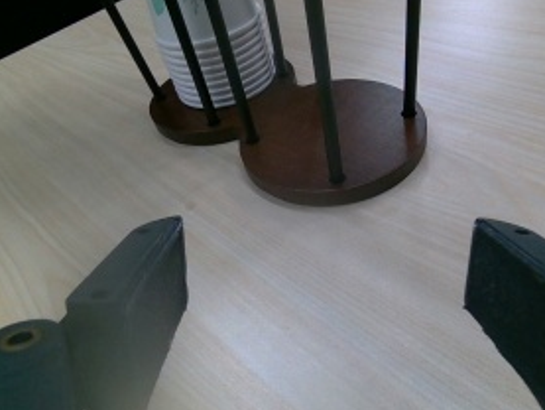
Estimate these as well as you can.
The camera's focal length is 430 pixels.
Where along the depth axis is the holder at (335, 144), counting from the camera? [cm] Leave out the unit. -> 19.6
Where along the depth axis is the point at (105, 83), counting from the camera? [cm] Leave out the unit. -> 38.6
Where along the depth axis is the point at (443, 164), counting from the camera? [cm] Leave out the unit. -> 22.1
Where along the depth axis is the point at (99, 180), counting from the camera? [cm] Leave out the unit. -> 28.0
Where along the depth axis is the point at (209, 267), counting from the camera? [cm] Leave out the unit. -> 20.7
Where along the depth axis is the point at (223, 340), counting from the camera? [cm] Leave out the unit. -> 17.7
